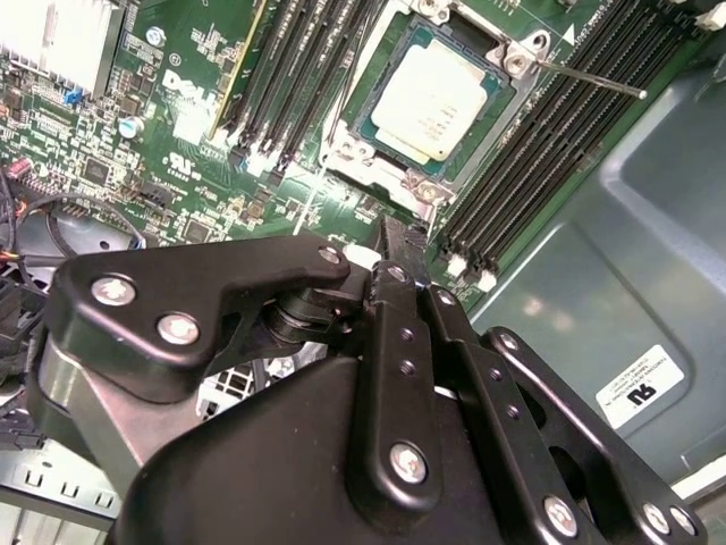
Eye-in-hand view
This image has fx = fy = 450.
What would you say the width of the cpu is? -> roughly 4.2 centimeters
